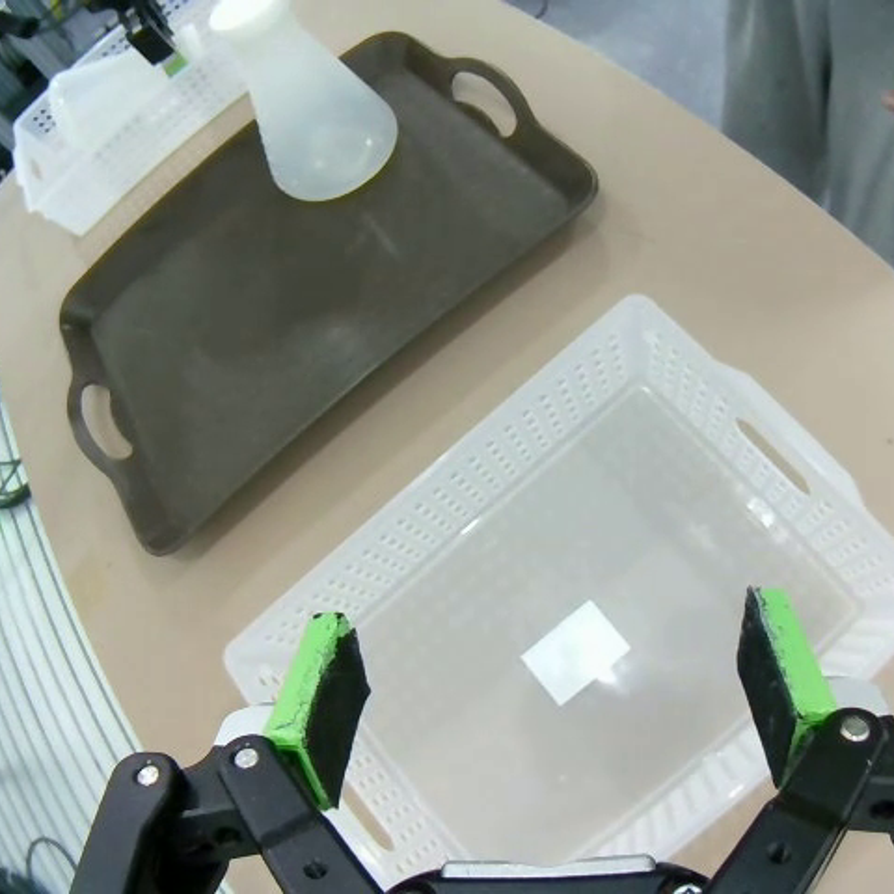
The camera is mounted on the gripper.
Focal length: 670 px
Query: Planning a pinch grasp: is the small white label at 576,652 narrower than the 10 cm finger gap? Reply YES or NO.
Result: YES.
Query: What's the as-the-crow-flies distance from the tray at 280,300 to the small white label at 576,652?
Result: Around 32.1 cm.
